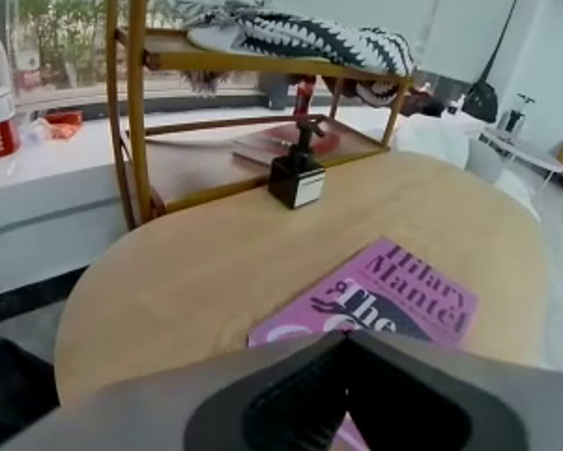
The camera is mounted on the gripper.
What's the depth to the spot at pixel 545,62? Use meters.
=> 2.188 meters
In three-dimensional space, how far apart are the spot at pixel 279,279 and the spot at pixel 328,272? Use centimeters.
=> 6.5 centimeters
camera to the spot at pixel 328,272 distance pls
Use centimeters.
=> 36.6 centimeters
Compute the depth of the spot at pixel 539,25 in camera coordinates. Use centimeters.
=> 178.3 centimeters
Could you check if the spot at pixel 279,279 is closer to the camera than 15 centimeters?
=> no
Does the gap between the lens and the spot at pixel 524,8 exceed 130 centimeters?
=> yes
